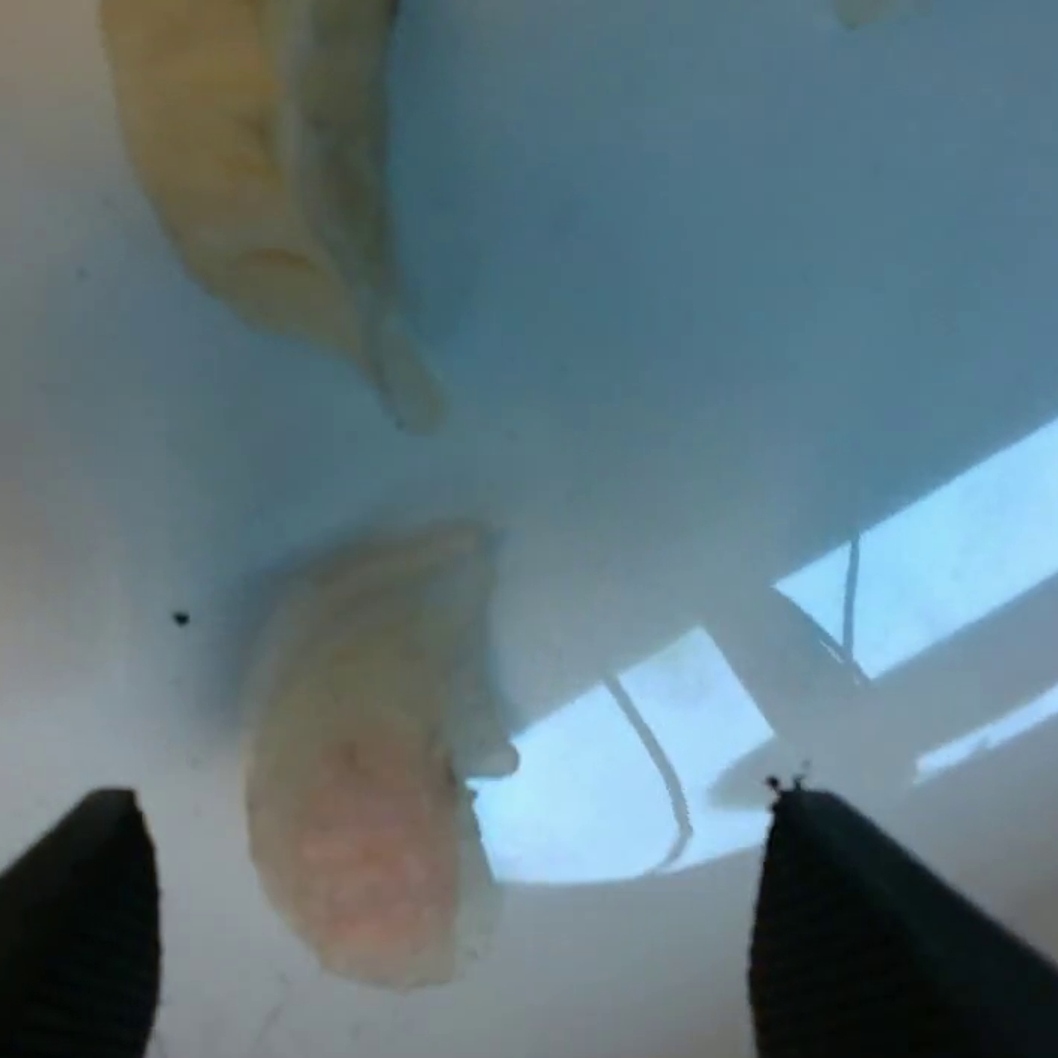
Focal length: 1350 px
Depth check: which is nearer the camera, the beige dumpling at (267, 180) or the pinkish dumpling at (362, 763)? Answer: the beige dumpling
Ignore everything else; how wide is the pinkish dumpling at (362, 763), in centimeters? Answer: approx. 2.9 cm
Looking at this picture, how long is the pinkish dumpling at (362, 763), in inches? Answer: approx. 1.8 in
